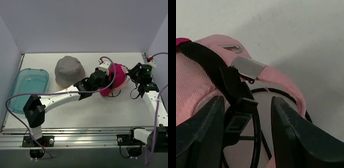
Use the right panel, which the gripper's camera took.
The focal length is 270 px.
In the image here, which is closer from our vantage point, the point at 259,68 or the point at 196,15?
the point at 259,68

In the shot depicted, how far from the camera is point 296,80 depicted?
36.8 cm

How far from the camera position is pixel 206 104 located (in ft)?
0.415

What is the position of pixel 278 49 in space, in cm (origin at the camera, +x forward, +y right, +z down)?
(38.4, 2.7, -5.0)

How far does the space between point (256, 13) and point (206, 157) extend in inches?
13.46

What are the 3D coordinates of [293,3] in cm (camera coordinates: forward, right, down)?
(38.4, 4.9, -11.8)

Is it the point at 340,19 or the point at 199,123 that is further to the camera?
the point at 340,19

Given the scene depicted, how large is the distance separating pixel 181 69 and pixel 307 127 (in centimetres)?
9.7

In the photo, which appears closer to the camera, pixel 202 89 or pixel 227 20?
pixel 202 89

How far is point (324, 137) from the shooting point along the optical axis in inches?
3.48

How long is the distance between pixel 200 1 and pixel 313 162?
0.451 meters

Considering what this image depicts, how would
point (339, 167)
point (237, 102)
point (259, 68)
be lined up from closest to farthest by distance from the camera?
point (339, 167), point (237, 102), point (259, 68)

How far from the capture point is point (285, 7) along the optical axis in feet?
1.276

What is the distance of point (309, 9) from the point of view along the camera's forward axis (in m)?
0.373

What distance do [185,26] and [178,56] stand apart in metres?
0.317

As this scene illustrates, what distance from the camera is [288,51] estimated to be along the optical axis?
1.241 ft

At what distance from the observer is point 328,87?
34.9 cm

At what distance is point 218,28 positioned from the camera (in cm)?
43.3

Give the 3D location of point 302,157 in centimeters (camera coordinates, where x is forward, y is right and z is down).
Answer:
(6.9, 1.1, 1.8)

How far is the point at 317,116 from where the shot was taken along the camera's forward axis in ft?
1.150

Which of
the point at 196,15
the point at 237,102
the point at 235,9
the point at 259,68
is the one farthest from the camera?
the point at 196,15

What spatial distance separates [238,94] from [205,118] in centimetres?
5.0
